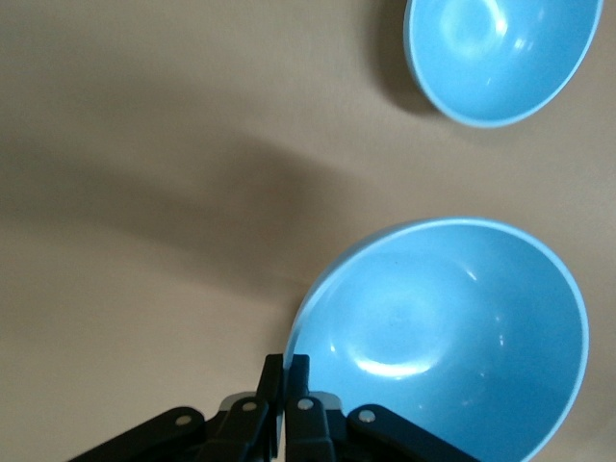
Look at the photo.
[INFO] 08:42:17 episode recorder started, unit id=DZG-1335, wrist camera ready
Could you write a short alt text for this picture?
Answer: A black robot gripper at the rim of a shiny blue bowl, with a second blue bowl partly in view on a beige surface.
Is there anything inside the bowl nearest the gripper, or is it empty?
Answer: It is empty, with only light reflecting off its glossy inside.
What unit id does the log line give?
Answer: DZG-1335
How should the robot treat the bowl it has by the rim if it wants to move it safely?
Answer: Keep a firm but gentle grip on the rim and lift slowly so the bowl doesn't tilt or slip.
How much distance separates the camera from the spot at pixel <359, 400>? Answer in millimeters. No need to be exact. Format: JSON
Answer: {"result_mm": 191}
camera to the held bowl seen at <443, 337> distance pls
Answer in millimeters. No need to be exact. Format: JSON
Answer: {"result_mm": 197}
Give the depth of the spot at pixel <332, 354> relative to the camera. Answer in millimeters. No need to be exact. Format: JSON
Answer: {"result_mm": 192}
